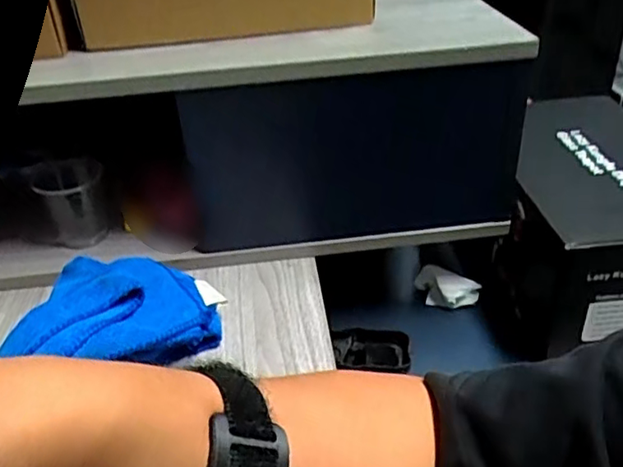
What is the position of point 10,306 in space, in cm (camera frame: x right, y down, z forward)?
(-28.3, 6.8, 56.9)

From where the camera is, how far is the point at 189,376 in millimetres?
211

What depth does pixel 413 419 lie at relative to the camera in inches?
10.53

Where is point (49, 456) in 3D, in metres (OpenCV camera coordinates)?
(-0.066, 0.056, 0.153)

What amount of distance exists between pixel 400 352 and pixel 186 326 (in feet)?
0.776

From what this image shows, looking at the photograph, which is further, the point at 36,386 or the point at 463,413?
the point at 463,413

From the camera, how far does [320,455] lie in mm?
231

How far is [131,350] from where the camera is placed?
444mm

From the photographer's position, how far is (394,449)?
25.0cm

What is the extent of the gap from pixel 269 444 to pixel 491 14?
0.492 metres

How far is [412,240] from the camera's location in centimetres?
60.7

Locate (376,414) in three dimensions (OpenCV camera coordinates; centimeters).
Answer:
(2.8, 7.7, 25.8)

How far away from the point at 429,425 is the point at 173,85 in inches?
13.55

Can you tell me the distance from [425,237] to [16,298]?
0.400 metres

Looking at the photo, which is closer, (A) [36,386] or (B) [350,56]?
(A) [36,386]

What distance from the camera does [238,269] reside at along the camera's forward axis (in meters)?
0.596

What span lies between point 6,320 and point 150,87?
0.259 meters

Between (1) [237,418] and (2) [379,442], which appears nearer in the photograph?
(1) [237,418]

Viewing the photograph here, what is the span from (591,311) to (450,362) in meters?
0.142

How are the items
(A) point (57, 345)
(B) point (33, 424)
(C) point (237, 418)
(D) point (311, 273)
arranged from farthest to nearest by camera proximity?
1. (D) point (311, 273)
2. (A) point (57, 345)
3. (C) point (237, 418)
4. (B) point (33, 424)

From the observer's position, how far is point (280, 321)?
0.529 m

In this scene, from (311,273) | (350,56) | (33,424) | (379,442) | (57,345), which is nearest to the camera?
(33,424)

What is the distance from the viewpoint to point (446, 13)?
1.939 feet
